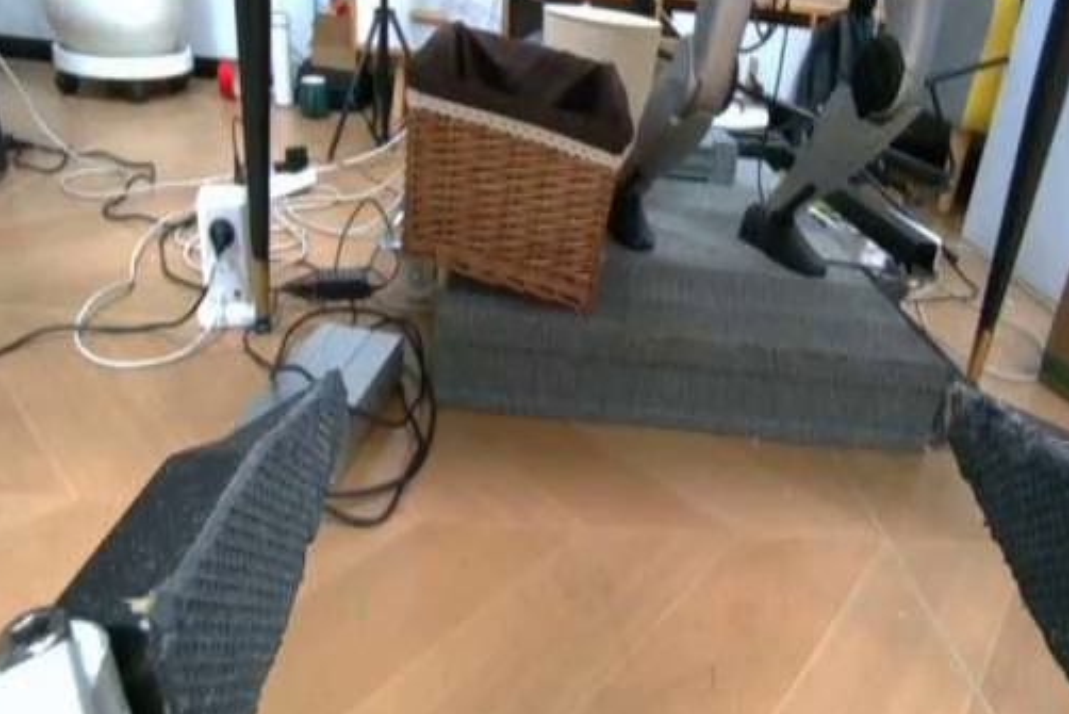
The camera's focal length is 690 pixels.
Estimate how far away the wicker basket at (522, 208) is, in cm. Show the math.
True span: about 28.4 cm
Opposite edges: (407, 174), (603, 232)
Span in the image = sqrt((603 - 407)^2 + (232 - 174)^2) = 204 px
Depth = focal length * true span / span in the image = 690 * 28.4 / 204 = 96.1 cm
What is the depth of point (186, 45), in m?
2.325
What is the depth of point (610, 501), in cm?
90.5
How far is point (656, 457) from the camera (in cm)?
98.9
